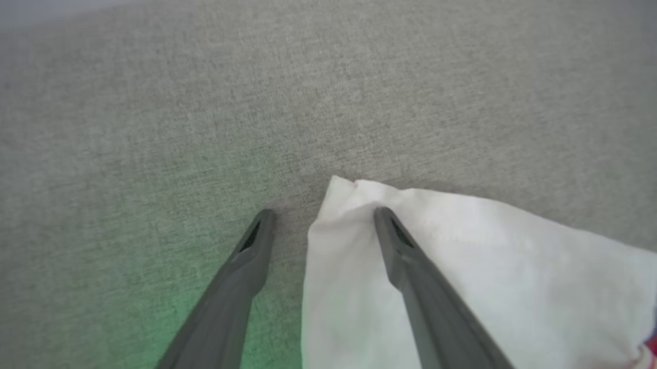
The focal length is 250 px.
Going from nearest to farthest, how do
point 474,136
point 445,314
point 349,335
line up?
point 445,314 < point 349,335 < point 474,136

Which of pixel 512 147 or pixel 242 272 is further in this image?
pixel 512 147

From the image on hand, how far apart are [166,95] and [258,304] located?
0.347ft

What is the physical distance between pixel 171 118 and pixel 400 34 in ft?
0.406

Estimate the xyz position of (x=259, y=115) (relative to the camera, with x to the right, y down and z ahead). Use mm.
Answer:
(-32, -28, 119)

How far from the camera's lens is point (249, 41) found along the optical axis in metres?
0.126

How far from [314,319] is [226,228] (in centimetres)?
5.3

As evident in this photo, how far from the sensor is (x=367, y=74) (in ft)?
0.419

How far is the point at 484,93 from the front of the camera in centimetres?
13.2

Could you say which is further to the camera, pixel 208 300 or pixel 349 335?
pixel 349 335

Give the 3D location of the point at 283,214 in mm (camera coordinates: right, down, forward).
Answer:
(-20, 18, 114)

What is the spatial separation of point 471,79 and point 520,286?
10.3cm

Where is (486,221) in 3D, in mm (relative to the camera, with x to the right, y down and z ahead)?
(69, 21, 107)

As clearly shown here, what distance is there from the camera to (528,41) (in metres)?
0.142

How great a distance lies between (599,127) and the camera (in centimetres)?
13.7

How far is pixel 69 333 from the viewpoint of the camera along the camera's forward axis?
3.88 inches

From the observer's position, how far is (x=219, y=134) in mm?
116

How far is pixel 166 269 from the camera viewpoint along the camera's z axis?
105 millimetres

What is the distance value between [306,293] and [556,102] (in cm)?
16.8

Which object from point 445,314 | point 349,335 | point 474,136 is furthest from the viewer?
point 474,136

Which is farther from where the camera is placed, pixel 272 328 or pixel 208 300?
pixel 272 328

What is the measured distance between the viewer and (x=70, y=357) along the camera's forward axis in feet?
0.319

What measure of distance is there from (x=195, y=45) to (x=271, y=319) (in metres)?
0.135
